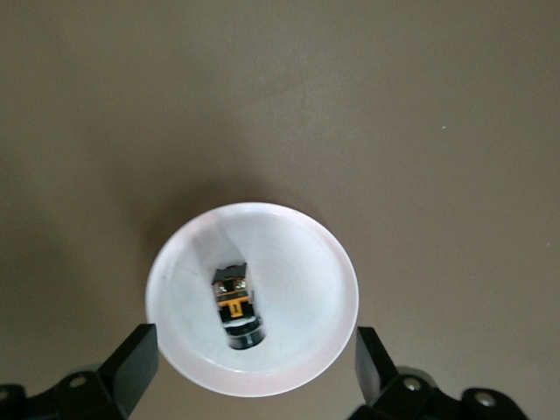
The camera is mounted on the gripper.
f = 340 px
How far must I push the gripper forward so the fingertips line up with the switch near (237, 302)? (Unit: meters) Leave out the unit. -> 0.11
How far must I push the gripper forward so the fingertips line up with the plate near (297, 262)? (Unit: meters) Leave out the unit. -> 0.14
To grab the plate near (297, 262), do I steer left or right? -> right
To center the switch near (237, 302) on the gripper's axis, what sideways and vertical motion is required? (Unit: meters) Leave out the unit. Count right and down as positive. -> -0.02, 0.03
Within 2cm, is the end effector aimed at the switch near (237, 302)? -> No
